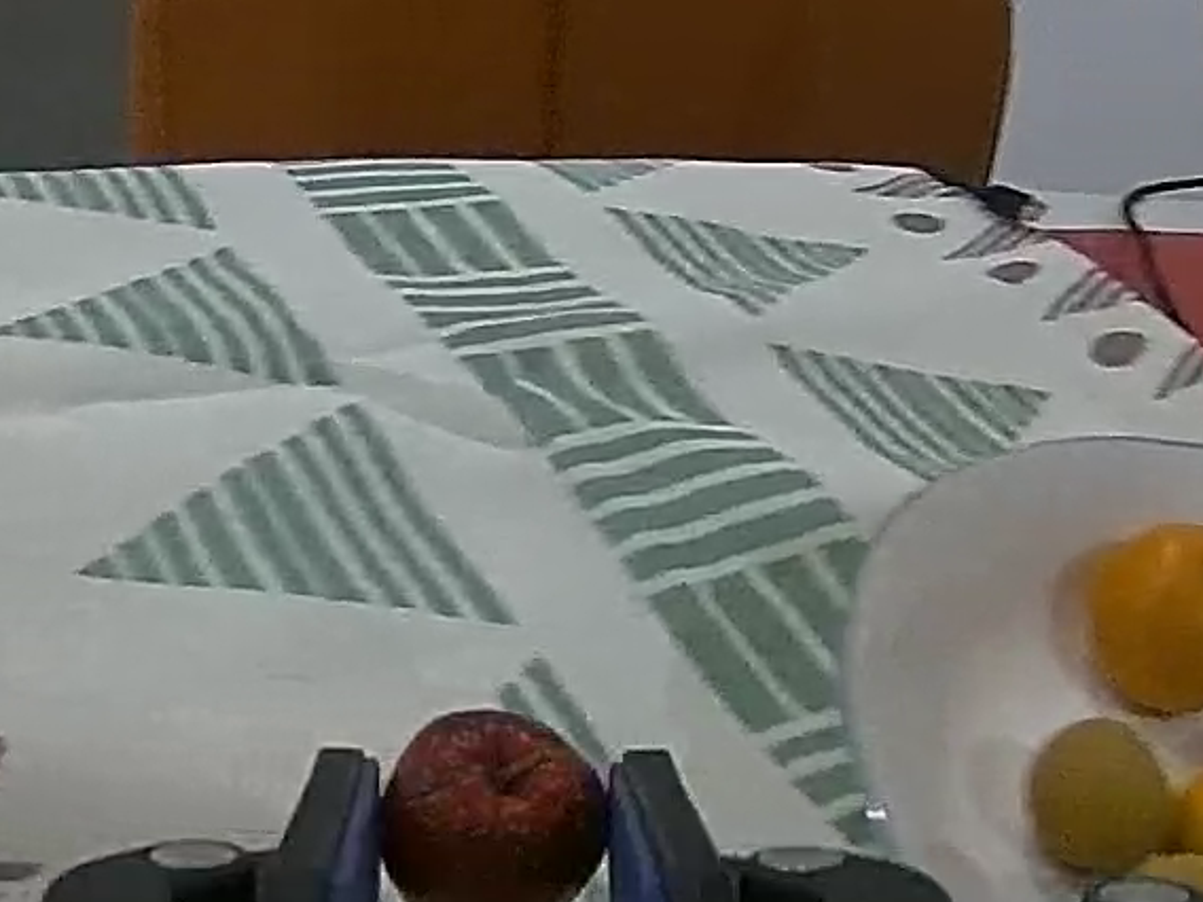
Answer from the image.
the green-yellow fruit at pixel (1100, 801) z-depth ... 25 centimetres
